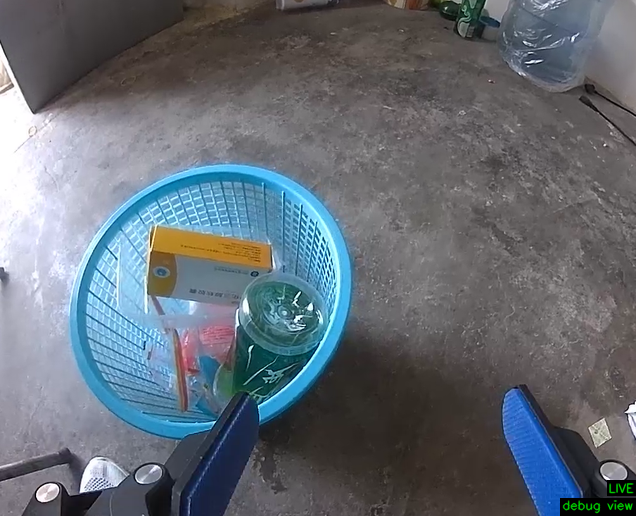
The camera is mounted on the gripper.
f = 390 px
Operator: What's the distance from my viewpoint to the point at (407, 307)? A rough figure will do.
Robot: About 0.52 m
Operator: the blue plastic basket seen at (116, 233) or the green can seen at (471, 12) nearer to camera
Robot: The blue plastic basket
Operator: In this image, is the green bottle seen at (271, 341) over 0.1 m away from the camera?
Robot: Yes
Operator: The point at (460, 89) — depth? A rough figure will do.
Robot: About 0.81 m
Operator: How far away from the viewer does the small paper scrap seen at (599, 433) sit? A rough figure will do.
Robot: About 0.41 m
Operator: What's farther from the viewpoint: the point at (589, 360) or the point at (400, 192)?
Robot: The point at (400, 192)
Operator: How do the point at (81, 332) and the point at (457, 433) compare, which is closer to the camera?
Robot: The point at (81, 332)
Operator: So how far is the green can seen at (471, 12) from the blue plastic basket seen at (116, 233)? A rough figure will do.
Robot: About 1.06 m
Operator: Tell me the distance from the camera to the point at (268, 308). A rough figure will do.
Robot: About 0.29 m
